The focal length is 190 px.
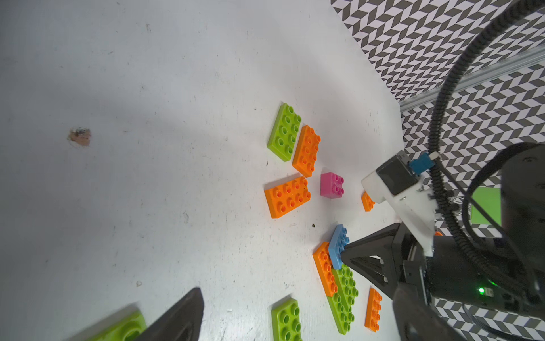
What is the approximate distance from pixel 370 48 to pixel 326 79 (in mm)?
296

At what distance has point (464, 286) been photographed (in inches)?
6.70

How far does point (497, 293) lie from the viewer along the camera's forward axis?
157 mm

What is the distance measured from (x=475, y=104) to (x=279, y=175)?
30.90 inches

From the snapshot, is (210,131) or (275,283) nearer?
(210,131)

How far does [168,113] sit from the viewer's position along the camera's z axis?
0.15 meters

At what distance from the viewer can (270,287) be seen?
0.21m

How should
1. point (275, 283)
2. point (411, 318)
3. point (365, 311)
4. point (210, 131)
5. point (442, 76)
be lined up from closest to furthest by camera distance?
point (411, 318), point (210, 131), point (275, 283), point (365, 311), point (442, 76)

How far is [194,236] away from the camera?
0.16 metres

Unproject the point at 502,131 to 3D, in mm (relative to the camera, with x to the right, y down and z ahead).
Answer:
(658, -156, 589)

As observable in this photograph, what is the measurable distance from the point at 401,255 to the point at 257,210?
15.6 centimetres

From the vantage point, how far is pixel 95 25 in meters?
0.13

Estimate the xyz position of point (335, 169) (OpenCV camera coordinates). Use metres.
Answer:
(0.081, -0.023, 0.335)

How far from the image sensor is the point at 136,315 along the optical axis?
0.12m

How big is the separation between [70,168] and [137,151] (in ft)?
0.11

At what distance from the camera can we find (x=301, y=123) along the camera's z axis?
279mm

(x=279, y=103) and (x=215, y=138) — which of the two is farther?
(x=279, y=103)

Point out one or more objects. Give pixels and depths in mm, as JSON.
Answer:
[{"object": "lime green brick", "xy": [346, 283], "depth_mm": 280}]
